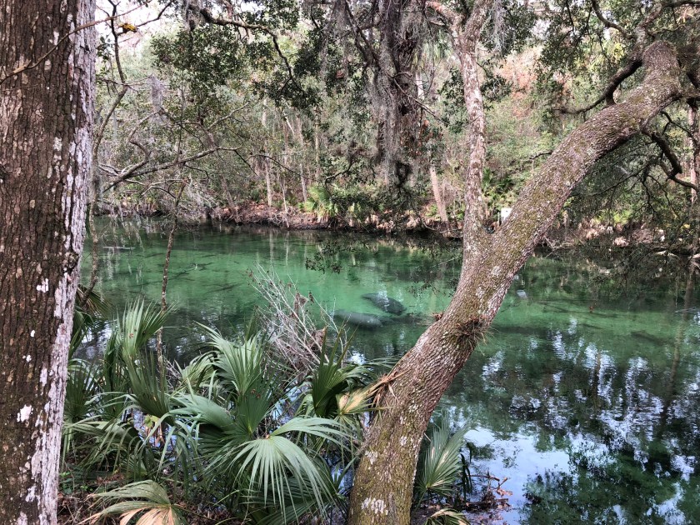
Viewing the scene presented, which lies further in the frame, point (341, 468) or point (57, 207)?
point (341, 468)

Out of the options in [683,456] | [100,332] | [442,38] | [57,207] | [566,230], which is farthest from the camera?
[566,230]

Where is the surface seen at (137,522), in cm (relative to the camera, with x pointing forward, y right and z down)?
(242, -109, 133)

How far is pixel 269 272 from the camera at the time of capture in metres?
15.4

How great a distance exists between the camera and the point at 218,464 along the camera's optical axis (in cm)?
280

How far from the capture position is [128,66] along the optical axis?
57.9 feet

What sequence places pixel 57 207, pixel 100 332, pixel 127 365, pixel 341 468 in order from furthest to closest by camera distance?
1. pixel 100 332
2. pixel 341 468
3. pixel 127 365
4. pixel 57 207

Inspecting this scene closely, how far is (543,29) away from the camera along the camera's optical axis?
757 centimetres

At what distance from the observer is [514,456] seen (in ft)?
19.9

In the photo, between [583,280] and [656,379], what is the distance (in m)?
7.94

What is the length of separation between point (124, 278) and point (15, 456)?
14.4 metres

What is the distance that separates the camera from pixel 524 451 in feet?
20.3

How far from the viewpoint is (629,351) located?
9.83 m

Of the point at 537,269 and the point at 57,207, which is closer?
the point at 57,207

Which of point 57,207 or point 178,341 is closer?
point 57,207

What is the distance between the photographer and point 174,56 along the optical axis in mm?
6508

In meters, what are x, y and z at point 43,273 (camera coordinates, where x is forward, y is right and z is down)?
(1.87, -1.22, 0.04)

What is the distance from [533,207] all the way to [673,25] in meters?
5.49

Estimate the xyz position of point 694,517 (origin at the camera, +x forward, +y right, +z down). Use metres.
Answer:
(4.94, 3.61, 2.68)

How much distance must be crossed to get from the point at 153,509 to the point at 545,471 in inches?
193

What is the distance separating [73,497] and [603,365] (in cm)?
905

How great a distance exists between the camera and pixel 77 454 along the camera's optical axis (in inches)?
161

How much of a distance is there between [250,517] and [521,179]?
20.6m
